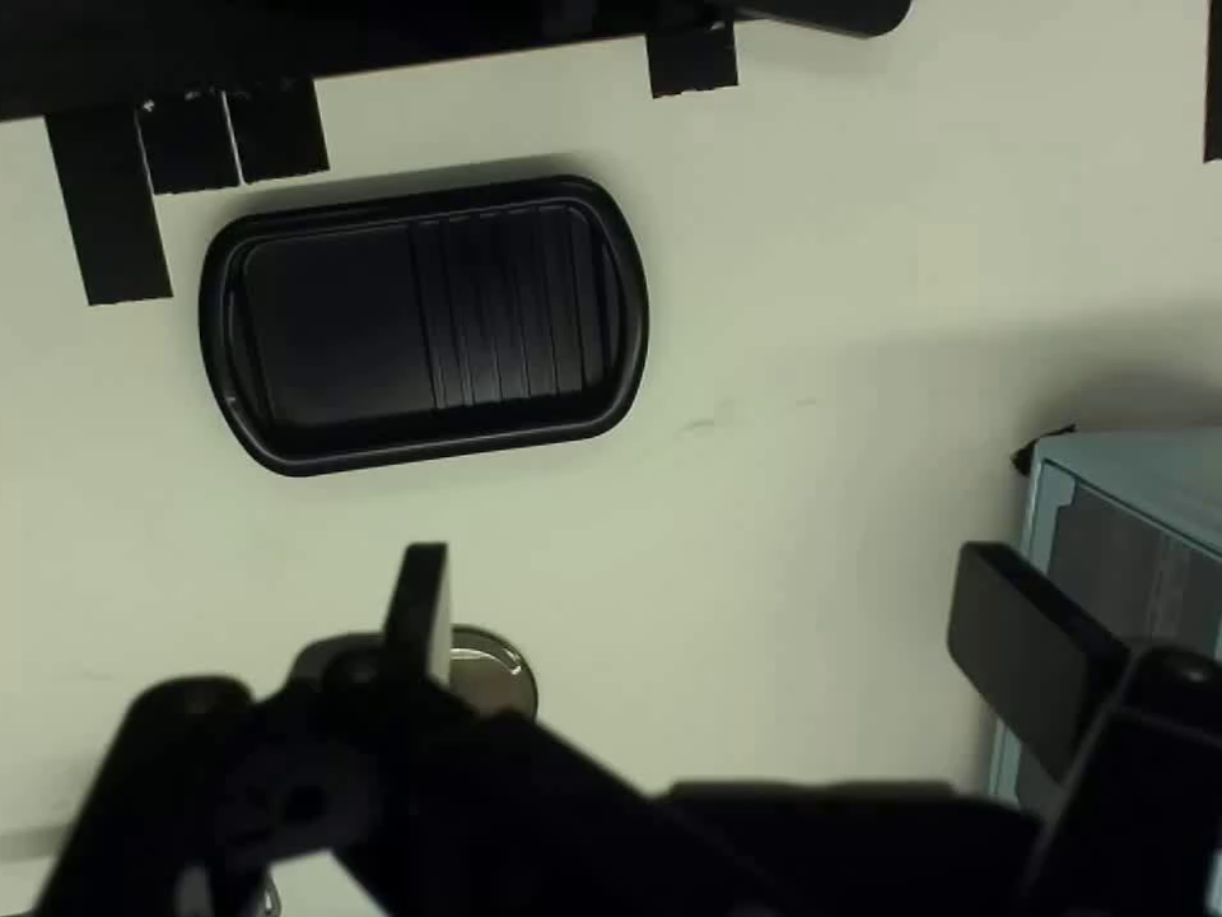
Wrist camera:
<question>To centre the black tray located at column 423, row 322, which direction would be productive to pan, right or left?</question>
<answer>Left</answer>
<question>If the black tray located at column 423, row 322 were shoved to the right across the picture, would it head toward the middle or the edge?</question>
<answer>The middle</answer>
